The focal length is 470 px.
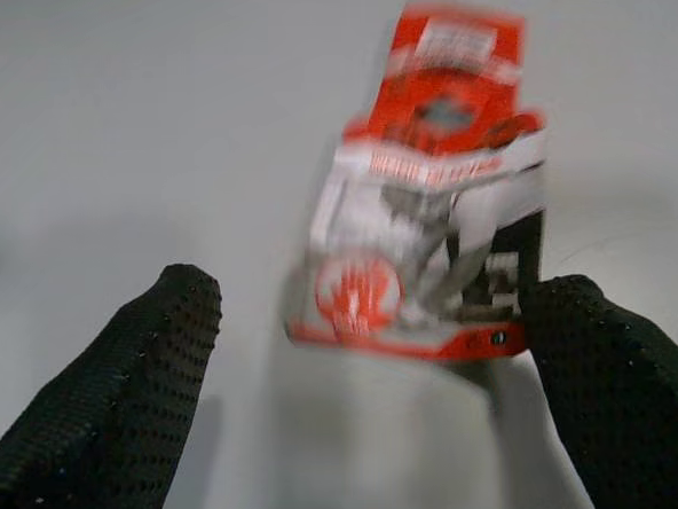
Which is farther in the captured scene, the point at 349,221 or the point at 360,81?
the point at 360,81

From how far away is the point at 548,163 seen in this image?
14.3cm

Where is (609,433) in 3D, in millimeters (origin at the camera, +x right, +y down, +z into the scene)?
(41, 27, 71)

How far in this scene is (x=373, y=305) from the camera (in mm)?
126

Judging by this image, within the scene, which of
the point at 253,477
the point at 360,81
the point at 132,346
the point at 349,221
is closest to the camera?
the point at 132,346

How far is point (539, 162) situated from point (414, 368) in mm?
68

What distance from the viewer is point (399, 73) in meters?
0.173

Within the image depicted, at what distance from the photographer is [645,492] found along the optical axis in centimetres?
6.3

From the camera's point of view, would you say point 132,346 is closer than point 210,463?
Yes

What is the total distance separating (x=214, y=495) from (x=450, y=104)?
0.448ft

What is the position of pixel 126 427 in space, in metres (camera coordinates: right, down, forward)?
(-0.028, 0.023, 0.062)

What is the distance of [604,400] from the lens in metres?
0.072

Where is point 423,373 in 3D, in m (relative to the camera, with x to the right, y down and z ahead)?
(0.021, 0.030, 0.115)

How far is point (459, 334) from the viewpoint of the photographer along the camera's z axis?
0.117 meters

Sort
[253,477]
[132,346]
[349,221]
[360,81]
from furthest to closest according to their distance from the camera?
[360,81] → [349,221] → [253,477] → [132,346]

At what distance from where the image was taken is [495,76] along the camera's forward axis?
0.164 metres

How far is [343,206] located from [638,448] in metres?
0.100

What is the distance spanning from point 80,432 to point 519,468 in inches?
3.52

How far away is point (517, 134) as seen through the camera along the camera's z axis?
5.31 inches

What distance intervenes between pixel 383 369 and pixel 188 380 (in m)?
0.053

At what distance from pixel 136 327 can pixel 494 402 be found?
82 mm

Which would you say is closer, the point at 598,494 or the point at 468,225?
the point at 598,494

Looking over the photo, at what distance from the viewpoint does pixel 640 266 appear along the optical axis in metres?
0.122
